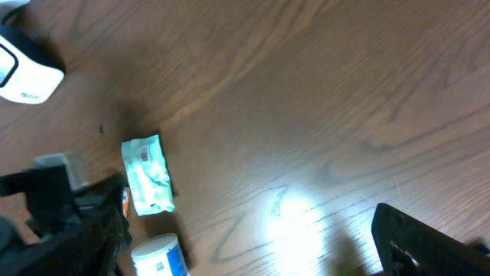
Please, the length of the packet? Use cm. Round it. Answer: 13
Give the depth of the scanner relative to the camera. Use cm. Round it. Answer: 40
